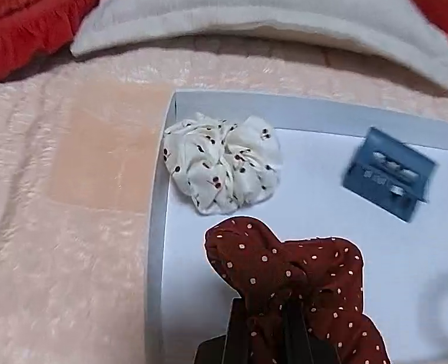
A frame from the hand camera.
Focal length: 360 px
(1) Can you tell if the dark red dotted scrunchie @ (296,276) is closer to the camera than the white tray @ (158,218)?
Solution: yes
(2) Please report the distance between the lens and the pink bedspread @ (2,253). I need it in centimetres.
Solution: roughly 21.4 centimetres
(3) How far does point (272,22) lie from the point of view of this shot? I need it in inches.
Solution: roughly 12.6 inches
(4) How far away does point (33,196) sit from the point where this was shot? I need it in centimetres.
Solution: roughly 24.2 centimetres
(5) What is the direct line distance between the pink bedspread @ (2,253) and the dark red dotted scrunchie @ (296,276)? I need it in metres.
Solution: roughly 0.203 metres
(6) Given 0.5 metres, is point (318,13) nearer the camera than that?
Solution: yes
